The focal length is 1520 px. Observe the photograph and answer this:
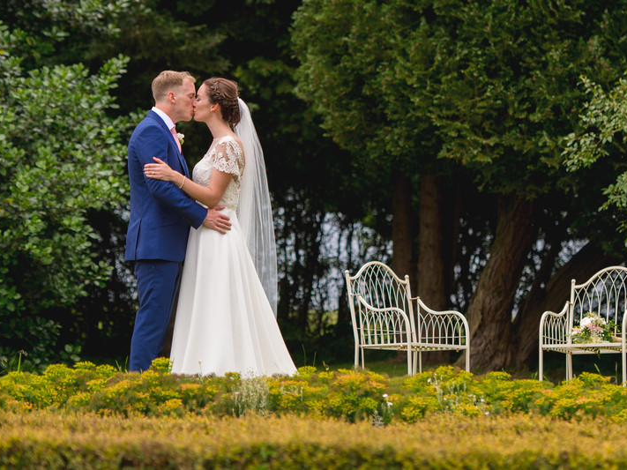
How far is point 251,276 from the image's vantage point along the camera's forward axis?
398 inches

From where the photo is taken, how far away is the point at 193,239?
994 cm

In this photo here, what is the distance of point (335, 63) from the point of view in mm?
18873

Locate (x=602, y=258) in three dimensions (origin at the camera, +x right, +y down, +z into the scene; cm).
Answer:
(354, 29, 1857)

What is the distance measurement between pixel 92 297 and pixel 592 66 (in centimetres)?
1129

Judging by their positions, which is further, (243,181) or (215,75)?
(215,75)

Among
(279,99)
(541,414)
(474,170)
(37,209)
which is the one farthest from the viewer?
(279,99)

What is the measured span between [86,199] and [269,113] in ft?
24.1

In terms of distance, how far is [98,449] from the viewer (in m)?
5.15

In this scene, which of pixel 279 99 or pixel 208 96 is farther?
pixel 279 99

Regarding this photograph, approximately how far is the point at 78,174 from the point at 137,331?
5856 mm

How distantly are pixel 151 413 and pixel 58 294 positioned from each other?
335 inches

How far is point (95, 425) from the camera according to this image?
20.2ft

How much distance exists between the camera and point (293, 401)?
7.40 m

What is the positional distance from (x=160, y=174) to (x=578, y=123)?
7.07m

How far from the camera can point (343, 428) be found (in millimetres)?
5863

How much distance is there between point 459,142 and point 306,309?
10.5 m

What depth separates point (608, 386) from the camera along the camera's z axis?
808cm

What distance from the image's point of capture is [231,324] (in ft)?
31.3

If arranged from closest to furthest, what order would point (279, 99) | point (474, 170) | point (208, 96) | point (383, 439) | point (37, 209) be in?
point (383, 439) < point (208, 96) < point (37, 209) < point (474, 170) < point (279, 99)

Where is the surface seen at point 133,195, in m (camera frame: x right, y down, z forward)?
(-1.16, -0.26, 9.82)

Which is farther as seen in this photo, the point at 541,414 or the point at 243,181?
the point at 243,181

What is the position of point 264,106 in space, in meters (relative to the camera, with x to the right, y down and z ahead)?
(-0.70, -1.85, 21.82)
